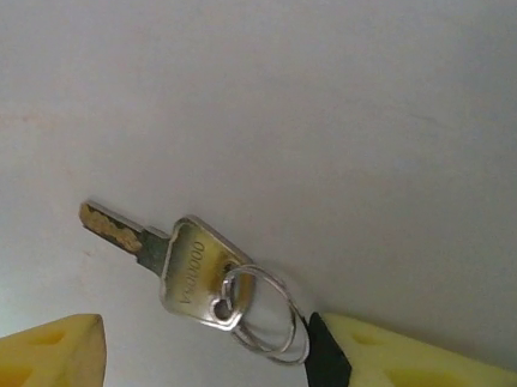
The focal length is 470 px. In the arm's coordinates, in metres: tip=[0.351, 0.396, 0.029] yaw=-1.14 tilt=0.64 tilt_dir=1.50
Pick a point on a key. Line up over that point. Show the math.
Key: pixel (180, 265)
Spot straight below the gripper: (235, 315)
Error right in the image ~ -0.015 m
Error up in the image ~ 0.009 m
Image right, in the arm's axes = (cos(yaw), sin(yaw)) = (cos(-1.14), sin(-1.14)) = (0.418, -0.909)
Image up, in the arm's axes = (-sin(yaw), cos(yaw)) = (0.909, 0.418)
Move = error right * image right + error up * image up = -0.015 * (0.418, -0.909) + 0.009 * (0.909, 0.418) = (0.002, 0.017) m
New position = tip + move = (0.351, 0.396) + (0.002, 0.017) = (0.353, 0.413) m
Length of the move = sqrt(0.002**2 + 0.017**2) = 0.017 m
Lined up before moving (within 0.02 m)? 0.017 < 0.02, so yes
